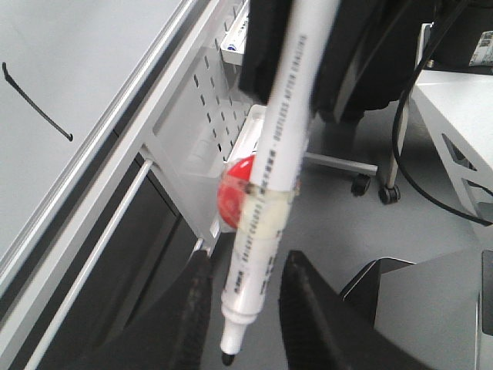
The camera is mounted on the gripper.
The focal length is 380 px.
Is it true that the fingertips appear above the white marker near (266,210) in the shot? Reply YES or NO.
NO
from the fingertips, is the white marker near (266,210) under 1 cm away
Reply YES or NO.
NO
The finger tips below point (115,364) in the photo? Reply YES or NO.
NO
